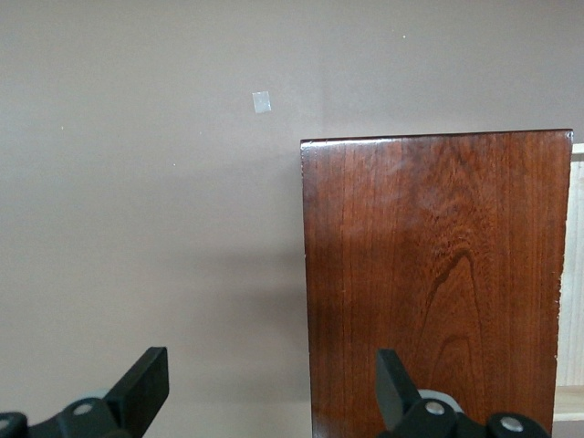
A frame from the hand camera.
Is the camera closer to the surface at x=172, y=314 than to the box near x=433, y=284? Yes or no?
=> no
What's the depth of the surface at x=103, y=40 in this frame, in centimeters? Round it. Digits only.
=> 52
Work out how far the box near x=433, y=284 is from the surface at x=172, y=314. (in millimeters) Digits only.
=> 423
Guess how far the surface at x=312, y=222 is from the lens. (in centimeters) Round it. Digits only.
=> 34
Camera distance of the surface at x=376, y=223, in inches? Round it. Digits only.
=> 14
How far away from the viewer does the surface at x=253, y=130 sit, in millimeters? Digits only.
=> 536
